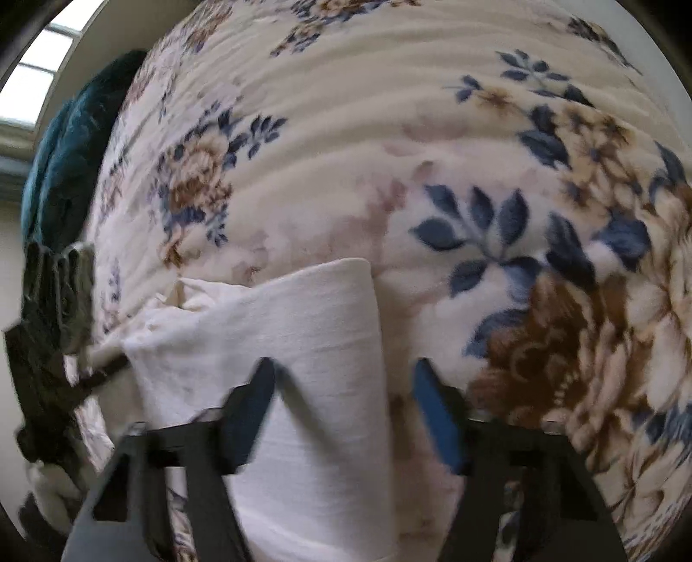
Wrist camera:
Estimate depth: the spot at [308, 101]. In cm, please. Leave out the unit.

18.2

Checking: how far is the spot at [363, 174] from my camera right now in cm? Leave out the unit.

15.8

The spot at [488, 295] is how far from the camera in cm? Leave out the unit.

12.7

